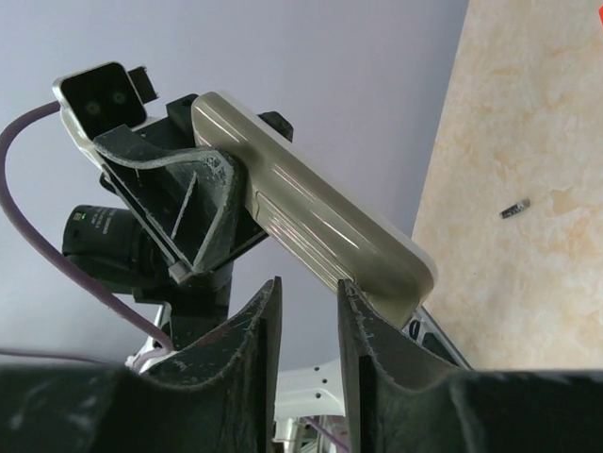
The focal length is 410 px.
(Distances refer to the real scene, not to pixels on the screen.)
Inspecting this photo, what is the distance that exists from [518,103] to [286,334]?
23.65 inches

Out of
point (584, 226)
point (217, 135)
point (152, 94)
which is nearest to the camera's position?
point (217, 135)

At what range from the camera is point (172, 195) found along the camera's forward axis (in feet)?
0.749

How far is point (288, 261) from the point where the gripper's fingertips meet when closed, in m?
0.654

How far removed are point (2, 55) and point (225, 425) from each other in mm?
783

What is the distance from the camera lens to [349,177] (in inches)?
29.99

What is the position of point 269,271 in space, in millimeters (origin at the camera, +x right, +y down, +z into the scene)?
(-61, 87, 802)

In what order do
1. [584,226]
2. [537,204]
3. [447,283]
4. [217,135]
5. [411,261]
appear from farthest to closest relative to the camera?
[447,283] → [537,204] → [584,226] → [217,135] → [411,261]

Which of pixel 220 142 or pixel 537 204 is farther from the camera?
pixel 537 204

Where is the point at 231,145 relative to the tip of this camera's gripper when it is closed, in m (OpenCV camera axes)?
(-0.033, -0.055, 0.025)

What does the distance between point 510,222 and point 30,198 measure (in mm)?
744

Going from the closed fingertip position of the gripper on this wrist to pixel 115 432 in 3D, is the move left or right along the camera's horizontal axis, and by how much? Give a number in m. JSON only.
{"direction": "left", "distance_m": 0.019}

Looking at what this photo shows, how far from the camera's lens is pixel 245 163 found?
0.565ft

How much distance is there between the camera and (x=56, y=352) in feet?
2.632

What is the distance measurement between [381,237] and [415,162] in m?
0.660

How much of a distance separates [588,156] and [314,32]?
469 millimetres

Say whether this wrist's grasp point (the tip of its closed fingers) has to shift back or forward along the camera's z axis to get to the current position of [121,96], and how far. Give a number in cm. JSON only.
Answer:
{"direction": "forward", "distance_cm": 12.1}

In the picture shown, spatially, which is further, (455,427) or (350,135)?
(350,135)

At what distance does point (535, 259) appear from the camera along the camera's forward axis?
0.433 m

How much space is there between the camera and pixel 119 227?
30.3 cm

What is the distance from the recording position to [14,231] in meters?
0.720

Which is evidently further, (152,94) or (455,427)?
(152,94)

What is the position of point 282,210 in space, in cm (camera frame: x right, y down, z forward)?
(-0.8, -0.6, 16.7)

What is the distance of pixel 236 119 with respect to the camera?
17.3 centimetres

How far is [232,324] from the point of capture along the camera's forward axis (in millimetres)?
101

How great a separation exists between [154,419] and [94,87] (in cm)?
26.7

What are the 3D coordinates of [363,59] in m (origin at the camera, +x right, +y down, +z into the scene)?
(0.107, -0.287, 0.700)
